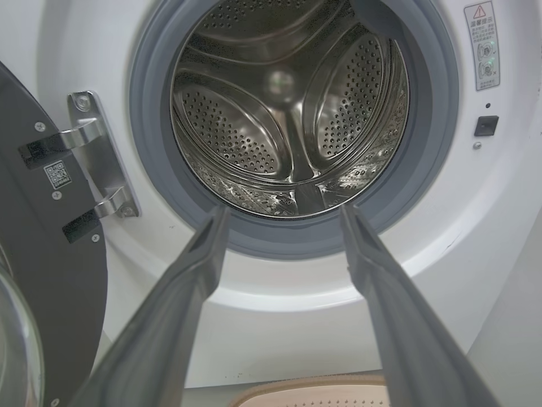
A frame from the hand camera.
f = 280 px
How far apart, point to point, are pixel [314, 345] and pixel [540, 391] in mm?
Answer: 437
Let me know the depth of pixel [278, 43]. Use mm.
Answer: 575
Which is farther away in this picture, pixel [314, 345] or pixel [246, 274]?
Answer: pixel [314, 345]
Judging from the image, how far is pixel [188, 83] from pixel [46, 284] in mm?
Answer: 507
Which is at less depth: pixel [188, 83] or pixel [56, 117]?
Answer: pixel [56, 117]
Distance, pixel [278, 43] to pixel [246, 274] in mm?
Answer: 475
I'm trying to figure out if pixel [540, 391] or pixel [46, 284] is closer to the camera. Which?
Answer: pixel [46, 284]
